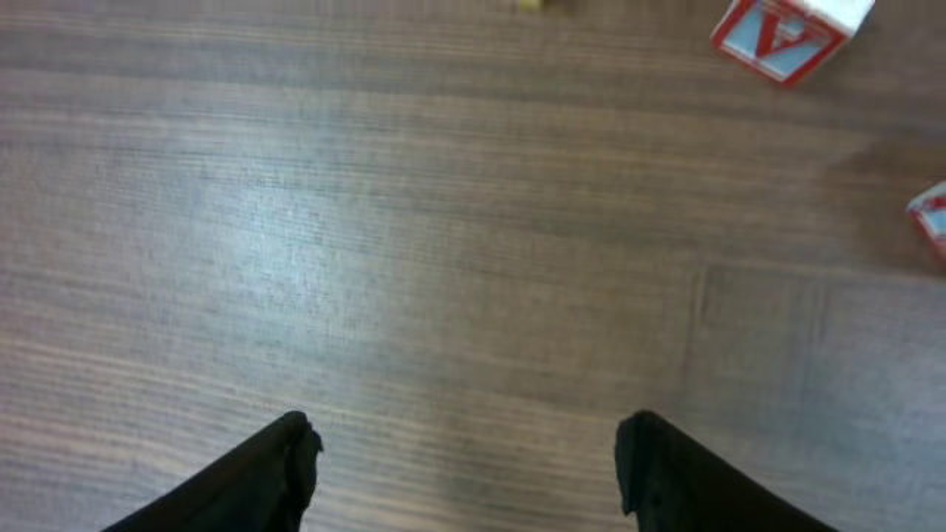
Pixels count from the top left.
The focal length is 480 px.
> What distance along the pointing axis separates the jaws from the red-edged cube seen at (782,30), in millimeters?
79 millimeters.
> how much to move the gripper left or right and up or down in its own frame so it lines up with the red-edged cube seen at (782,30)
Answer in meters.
Right 0.088 meters / up 0.073 meters.
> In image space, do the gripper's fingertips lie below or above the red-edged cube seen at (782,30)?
Below.
